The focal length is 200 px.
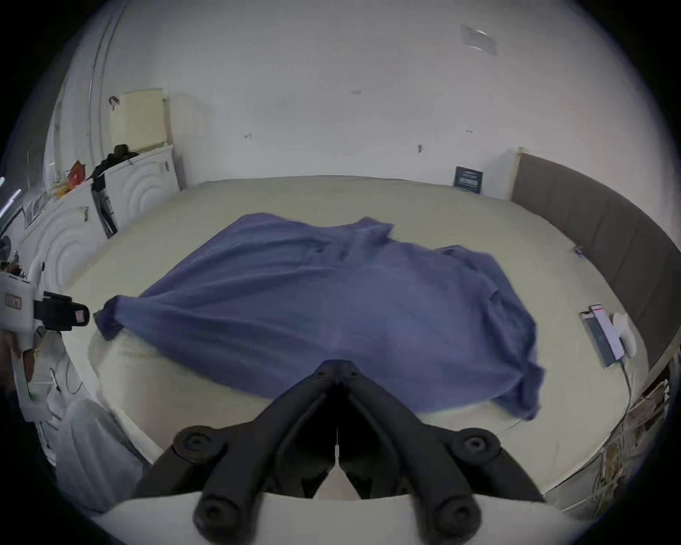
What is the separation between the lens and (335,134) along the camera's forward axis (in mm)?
895

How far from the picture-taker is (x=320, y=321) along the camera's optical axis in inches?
9.14

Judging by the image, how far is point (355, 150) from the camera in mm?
937

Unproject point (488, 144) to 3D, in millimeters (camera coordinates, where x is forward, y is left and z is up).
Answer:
(756, -816, 708)

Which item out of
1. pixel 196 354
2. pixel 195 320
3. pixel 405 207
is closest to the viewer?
pixel 196 354

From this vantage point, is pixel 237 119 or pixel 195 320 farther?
pixel 237 119

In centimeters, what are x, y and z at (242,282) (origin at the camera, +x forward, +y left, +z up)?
(26.7, 14.1, -1.4)

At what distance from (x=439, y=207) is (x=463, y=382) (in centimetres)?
56.3

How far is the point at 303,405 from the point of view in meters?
0.067

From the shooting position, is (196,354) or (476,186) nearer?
(196,354)

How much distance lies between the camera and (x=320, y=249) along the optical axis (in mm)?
342

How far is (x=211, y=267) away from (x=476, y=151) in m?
1.265

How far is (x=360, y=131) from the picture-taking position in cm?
87.0

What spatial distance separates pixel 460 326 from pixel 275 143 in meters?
1.201

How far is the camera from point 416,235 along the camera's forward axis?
41.5cm

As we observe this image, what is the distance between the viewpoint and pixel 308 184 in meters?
0.804

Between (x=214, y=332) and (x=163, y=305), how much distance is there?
0.112m

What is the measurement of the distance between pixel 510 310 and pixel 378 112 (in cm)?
103.9

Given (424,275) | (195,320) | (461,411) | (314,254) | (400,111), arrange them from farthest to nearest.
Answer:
(400,111) > (314,254) > (424,275) > (195,320) > (461,411)

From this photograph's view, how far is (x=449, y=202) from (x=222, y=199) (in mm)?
885

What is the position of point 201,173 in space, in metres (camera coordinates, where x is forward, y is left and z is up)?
(1.089, 0.976, 0.703)

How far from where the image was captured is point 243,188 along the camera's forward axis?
829mm
